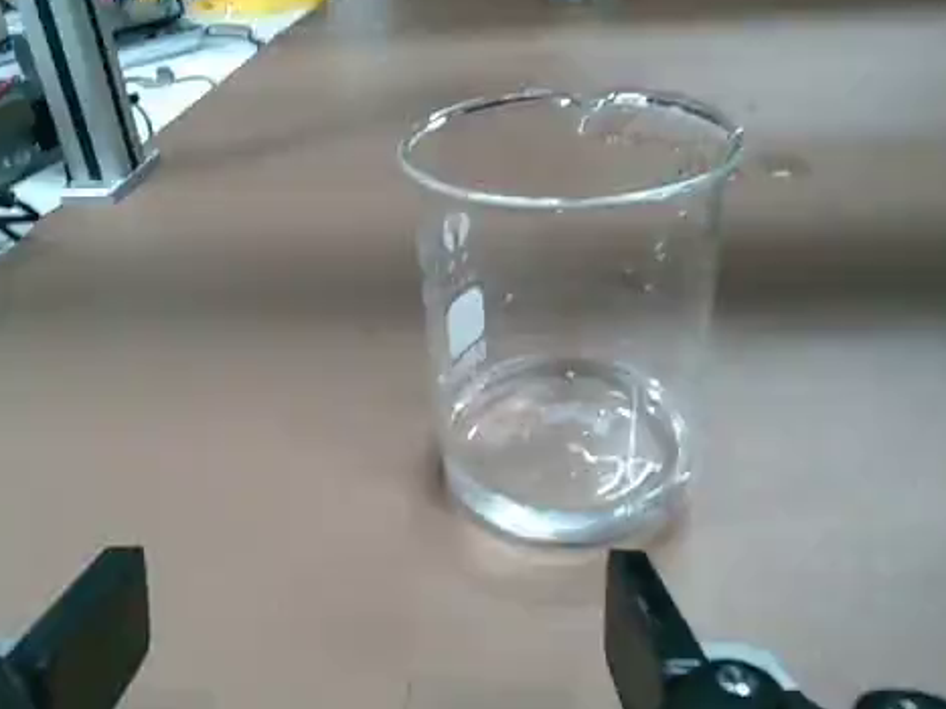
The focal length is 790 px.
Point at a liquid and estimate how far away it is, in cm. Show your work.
Location: (566, 446)
Opposite edges: (444, 449), (681, 449)
Size in the image = 681 - 444 = 237 px
True size: about 7.7 cm
Depth = focal length * true size / size in the image = 790 * 7.7 / 237 = 25.7 cm
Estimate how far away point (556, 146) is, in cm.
25.5
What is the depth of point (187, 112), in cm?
70.8
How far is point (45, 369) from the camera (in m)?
0.364
